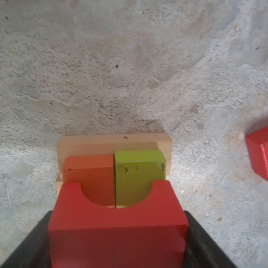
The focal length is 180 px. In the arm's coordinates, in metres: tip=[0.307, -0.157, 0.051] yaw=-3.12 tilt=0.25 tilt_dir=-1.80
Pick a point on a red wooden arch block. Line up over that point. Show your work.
Red wooden arch block: at (115, 218)
Going straight down, the gripper lands at: (116, 220)
Gap right in the image ≈ -0.001 m
Gap up in the image ≈ 0.012 m
Image right, in the arm's axes = (cos(yaw), sin(yaw)) = (cos(-3.12), sin(-3.12)) = (-1.000, -0.022)
Image up, in the arm's axes = (-sin(yaw), cos(yaw)) = (0.022, -1.000)
Move = gap right × image right + gap up × image up = -0.001 × (-1.000, -0.022) + 0.012 × (0.022, -1.000) = (0.001, -0.012) m
New position = tip + move = (0.307, -0.157) + (0.001, -0.012) = (0.308, -0.169) m
Length of the move = √(0.001² + (-0.012)²) = 0.012 m
Lined up before moving (within 0.02 m)? 0.012 < 0.02, so yes
